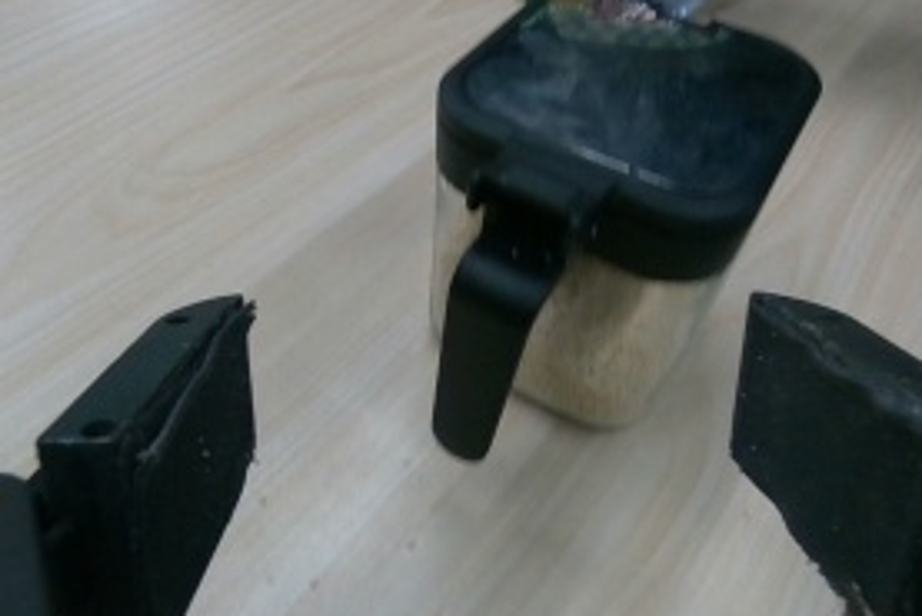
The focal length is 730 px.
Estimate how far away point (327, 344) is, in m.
0.22
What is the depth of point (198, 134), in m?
0.28
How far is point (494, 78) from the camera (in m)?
0.17
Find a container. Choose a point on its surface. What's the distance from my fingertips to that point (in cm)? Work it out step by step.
Where the fingertips would meet: pixel (501, 334), depth ≈ 11.4 cm
Container: pixel (624, 111), depth ≈ 16.0 cm
Forward = object depth - fingertip depth = 16.0 - 11.4 = 4.6 cm
Right of the fingertips ≈ 3.1 cm
Down from the fingertips ≈ -4.6 cm
Total distance = √(forward² + right² + down²) = √(4.6² + 3.1² + (-4.6)²) = 7.2 cm
